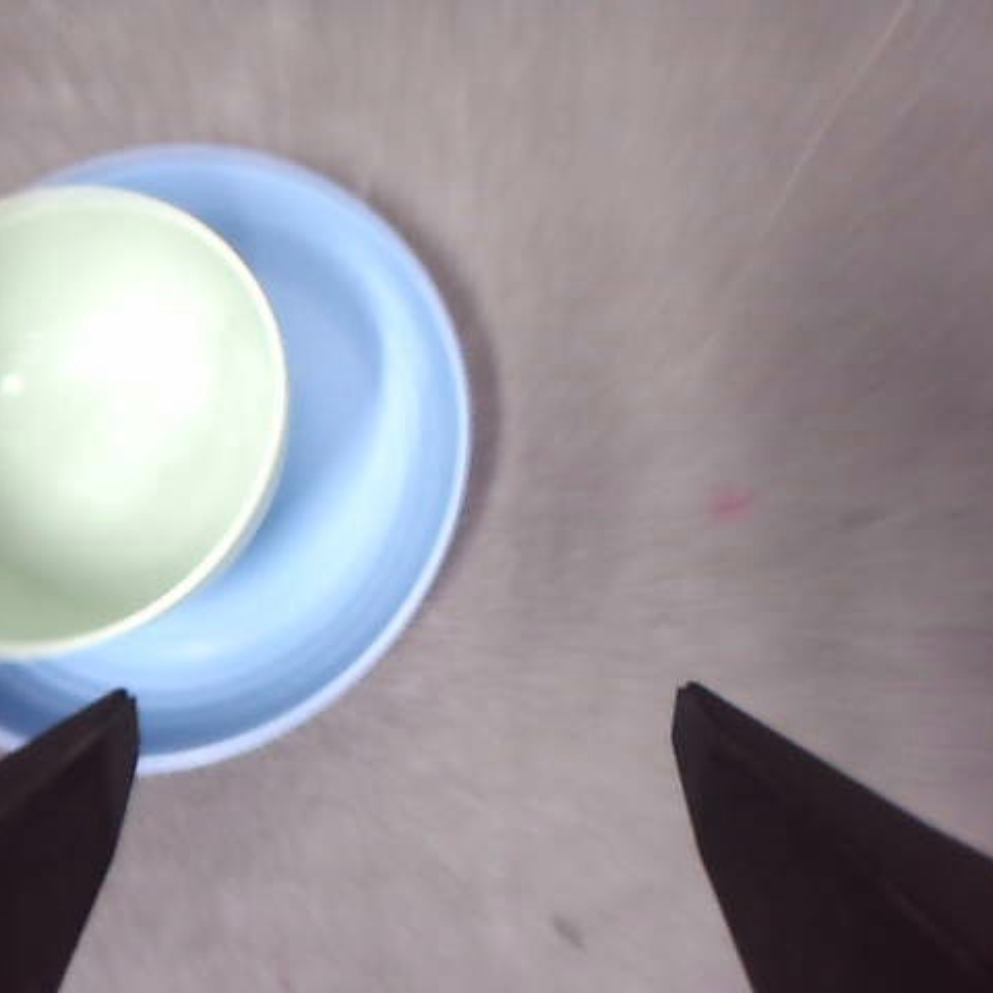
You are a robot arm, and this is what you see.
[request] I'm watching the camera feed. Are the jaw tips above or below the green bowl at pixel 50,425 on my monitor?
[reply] below
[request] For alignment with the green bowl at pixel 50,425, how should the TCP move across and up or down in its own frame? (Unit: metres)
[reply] 0.126 m left, 0.025 m down
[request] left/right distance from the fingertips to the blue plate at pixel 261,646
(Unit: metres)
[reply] 0.046 m left
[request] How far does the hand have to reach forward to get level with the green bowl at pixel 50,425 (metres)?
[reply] about 0.213 m
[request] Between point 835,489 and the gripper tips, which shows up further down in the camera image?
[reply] the gripper tips
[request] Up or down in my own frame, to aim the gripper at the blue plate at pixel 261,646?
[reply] down
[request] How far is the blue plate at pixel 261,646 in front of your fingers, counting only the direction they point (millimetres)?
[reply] about 155 mm
